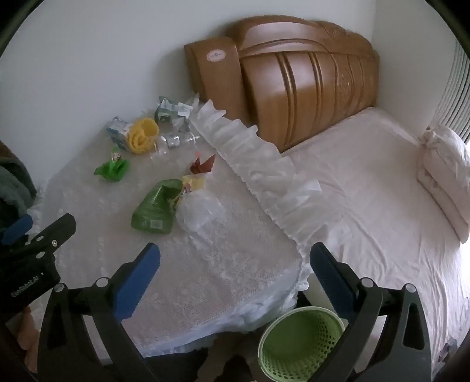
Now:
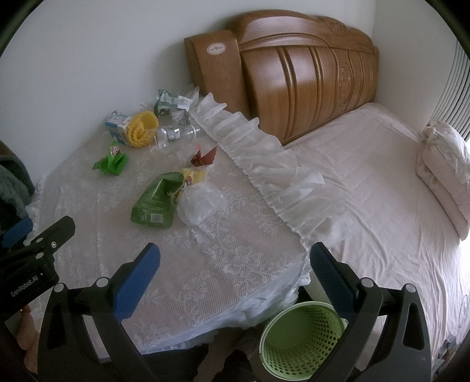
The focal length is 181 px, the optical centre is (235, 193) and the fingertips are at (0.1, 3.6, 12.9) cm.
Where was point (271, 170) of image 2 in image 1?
[269, 177]
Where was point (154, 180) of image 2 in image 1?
[154, 187]
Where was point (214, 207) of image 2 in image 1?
[212, 214]
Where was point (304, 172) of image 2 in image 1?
[301, 179]
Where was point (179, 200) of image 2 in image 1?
[178, 207]
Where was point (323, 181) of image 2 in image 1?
[320, 188]
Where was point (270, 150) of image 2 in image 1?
[269, 157]
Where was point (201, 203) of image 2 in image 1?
[199, 210]
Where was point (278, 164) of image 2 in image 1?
[275, 171]
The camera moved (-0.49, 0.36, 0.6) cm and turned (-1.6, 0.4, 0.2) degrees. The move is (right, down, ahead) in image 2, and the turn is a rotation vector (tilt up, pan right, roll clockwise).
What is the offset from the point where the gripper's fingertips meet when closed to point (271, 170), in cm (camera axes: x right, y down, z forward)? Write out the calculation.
Match in image 1: (269, 177)
Lens distortion: small
With the camera's turn undone = (269, 177) rotated by (1.6, -0.4, -0.2) degrees = (268, 172)
Disparity in x = 268 - 271 = -3 px, too small to triangulate
Depth by eye: about 29.4 cm
Right of the camera: about 6.1 cm
Down from the camera: about -3.8 cm
Offset = (right, down, depth) - fingertips = (6.1, -3.8, 29.4) - (0.1, 3.6, 12.9) = (6.0, -7.4, 16.5) cm
Between the fingers? no
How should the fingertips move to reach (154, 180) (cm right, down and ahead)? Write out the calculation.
Match in image 1: (154, 187)
Lens distortion: small
With the camera's turn undone = (154, 187) rotated by (1.6, -0.4, -0.2) degrees = (152, 182)
Disparity in x = 152 - 154 = -2 px, too small to triangulate
Depth by eye: about 29.0 cm
Right of the camera: about -14.0 cm
Down from the camera: about -2.1 cm
Offset = (right, down, depth) - fingertips = (-14.0, -2.1, 29.0) - (0.1, 3.6, 12.9) = (-14.1, -5.7, 16.1) cm
Between the fingers? no
